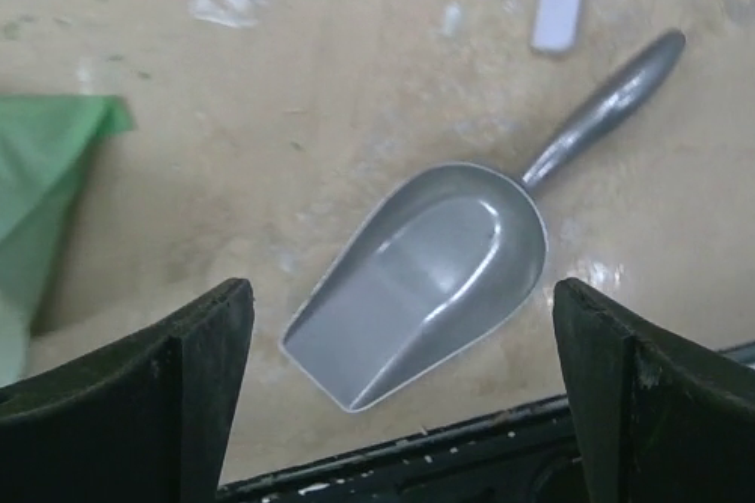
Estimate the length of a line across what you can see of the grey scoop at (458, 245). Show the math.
Actual span ≈ 23.2 cm
Endpoints: (319, 385), (675, 30)
Span in the image = sqrt((675 - 319)^2 + (385 - 30)^2) = 503 px
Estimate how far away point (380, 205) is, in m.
0.29
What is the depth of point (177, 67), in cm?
29.8
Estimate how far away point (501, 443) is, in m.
0.33
